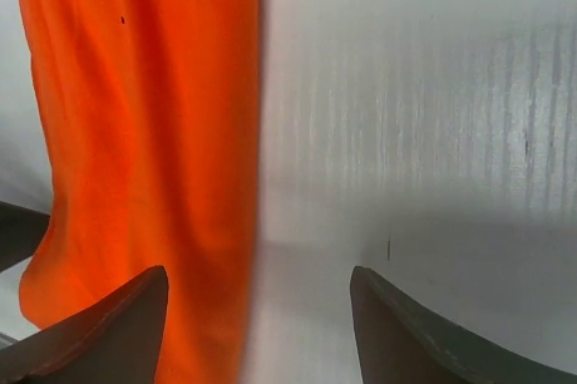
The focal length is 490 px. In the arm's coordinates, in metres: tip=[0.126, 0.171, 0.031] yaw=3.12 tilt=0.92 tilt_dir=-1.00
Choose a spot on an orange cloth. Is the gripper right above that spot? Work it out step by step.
Orange cloth: pixel (139, 8)
Spot straight below the gripper: (301, 265)
Offset right in the picture ≈ -0.053 m
Offset up in the picture ≈ 0.087 m
Picture right, in the arm's axes = (cos(yaw), sin(yaw)) = (cos(3.12), sin(3.12)) = (-1.000, 0.022)
Picture up, in the arm's axes = (-sin(yaw), cos(yaw)) = (-0.022, -1.000)
Move = offset right × picture right + offset up × picture up = -0.053 × (-1.000, 0.022) + 0.087 × (-0.022, -1.000) = (0.051, -0.088) m
Goal = tip + move = (0.126, 0.171) + (0.051, -0.088) = (0.177, 0.083) m
Distance to move = √(0.051² + (-0.088)²) = 0.102 m
Lined up (within 0.02 m)? 0.102 ≥ 0.02, so no
